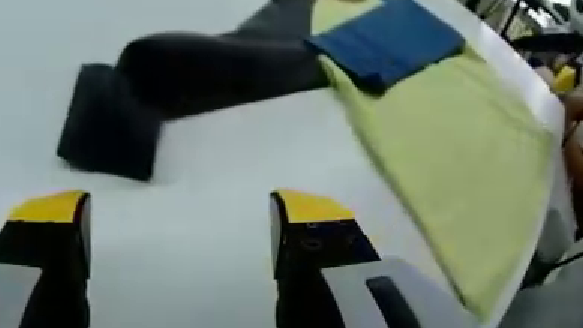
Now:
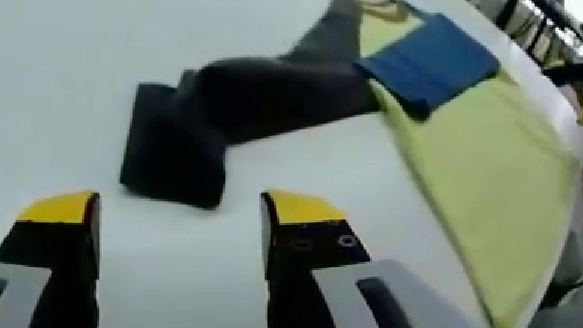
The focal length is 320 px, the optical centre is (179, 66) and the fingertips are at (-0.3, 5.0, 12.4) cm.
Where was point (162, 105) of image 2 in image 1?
[102, 84]
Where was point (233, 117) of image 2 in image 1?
[168, 92]
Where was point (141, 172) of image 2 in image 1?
[78, 147]
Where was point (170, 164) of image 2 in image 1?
[106, 138]
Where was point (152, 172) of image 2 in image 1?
[88, 146]
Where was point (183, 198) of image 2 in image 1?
[118, 170]
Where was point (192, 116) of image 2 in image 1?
[124, 91]
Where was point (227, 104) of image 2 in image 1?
[161, 78]
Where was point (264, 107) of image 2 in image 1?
[203, 82]
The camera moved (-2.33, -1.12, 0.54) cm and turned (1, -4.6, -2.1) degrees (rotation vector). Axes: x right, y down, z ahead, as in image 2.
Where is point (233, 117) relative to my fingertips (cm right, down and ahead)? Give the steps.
Same point in image 1: (168, 92)
Lens distortion: small
Without the rotation = (168, 92) rotated by (-1, 4.6, 2.1) degrees = (193, 98)
Shift in x = 193 - 233 = -40 px
Pixels from centre = 193 - 179 = 14 px
Depth = (focal length · move right - pixels from centre · move ahead) / shift = (320 · (-2.33) - 14 · 0.54) / (-40) = (-745.6 - 7.56) / (-40) = -753.16 / (-40) = 18.8 cm
Right of the camera = (x - centre x) · depth / focal length = (233 - 179) · 18.8 / 320 = 3.2 cm
Down from the camera = (y - centre y) · depth / focal length = (117 - 66) · 18.8 / 320 = 3.0 cm
Offset = (right, down, depth) - fingertips = (3.2, 3.0, 18.8) - (-0.3, 5.0, 12.4) = (3.5, -2.0, 6.4) cm
Between the fingers? no
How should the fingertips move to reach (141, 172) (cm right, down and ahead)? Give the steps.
Same point in image 1: (78, 147)
Lens distortion: too large to triangulate
Estimated depth ≈ 16.5 cm
Right of the camera ≈ -2.0 cm
Down from the camera ≈ 5.8 cm
Offset = (right, down, depth) - fingertips = (-2.0, 5.8, 16.5) - (-0.3, 5.0, 12.4) = (-1.7, 0.8, 4.1) cm
Between the fingers? no
